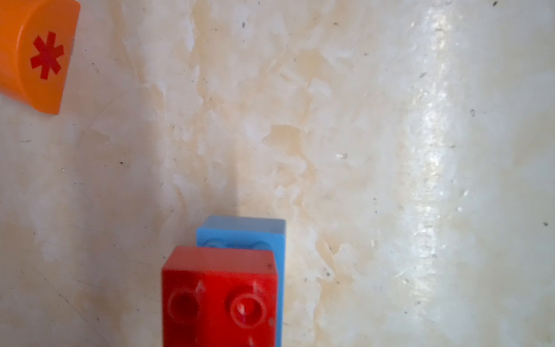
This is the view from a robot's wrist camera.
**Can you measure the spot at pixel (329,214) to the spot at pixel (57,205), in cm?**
About 17 centimetres.

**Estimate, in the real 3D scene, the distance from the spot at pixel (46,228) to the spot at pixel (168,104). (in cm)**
Around 12 centimetres.

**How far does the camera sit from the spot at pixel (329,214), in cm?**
Looks like 18 centimetres.

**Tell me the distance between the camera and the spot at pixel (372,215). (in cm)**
The camera is 18 centimetres from the spot at pixel (372,215).

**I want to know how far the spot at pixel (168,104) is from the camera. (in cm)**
Maybe 18 centimetres.

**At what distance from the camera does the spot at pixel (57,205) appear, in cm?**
The depth is 19 centimetres.

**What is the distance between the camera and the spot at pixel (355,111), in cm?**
17 centimetres or so.

